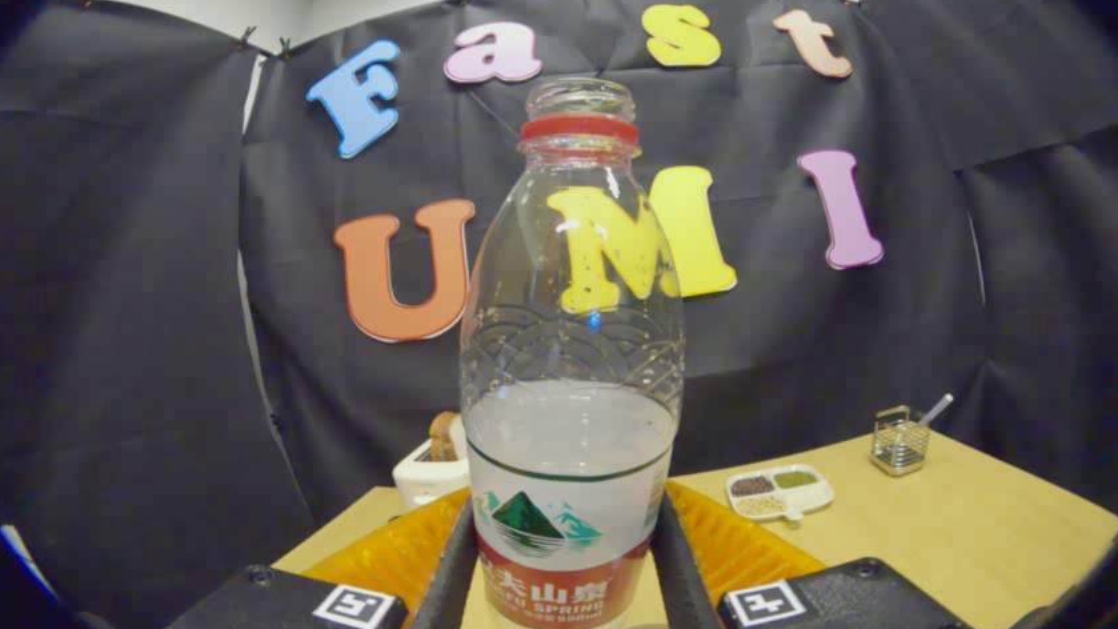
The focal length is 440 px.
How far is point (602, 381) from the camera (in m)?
0.098
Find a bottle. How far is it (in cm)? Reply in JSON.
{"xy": [574, 307], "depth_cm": 9.7}
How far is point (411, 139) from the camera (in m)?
0.857
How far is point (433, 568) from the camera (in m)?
0.094
